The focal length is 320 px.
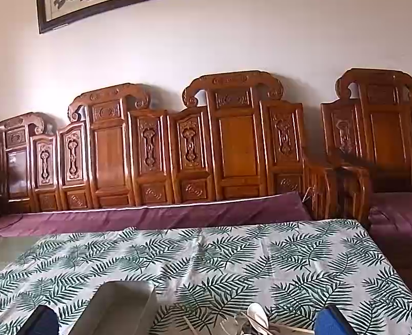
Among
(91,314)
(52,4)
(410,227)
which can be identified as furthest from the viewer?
(52,4)

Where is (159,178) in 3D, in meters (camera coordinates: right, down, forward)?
(-0.244, 0.057, 1.668)

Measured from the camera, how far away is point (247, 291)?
2.052ft

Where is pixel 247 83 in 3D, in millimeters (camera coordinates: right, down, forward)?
(214, -436, 1587)

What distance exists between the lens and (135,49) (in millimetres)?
1680

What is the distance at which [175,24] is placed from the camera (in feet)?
5.33

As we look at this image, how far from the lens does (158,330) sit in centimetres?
52.4

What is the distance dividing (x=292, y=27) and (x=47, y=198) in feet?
5.65

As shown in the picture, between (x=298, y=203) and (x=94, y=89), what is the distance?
1.28 metres

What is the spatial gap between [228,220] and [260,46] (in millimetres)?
931

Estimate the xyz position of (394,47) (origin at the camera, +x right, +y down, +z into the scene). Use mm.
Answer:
(1042, -713, 1459)

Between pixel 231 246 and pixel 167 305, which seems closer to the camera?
pixel 167 305

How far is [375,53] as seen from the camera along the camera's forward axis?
148.7cm

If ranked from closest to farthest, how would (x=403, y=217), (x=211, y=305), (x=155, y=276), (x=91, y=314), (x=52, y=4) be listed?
(x=91, y=314) → (x=211, y=305) → (x=155, y=276) → (x=403, y=217) → (x=52, y=4)

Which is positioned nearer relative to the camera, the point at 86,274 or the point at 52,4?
the point at 86,274

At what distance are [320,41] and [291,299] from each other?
1.41 metres

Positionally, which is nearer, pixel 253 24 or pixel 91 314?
pixel 91 314

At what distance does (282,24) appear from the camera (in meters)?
1.54

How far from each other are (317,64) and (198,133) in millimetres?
743

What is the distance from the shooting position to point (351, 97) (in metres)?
1.52

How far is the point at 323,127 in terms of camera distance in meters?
1.55

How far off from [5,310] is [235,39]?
61.82 inches

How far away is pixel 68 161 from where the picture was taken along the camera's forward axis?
5.790 feet
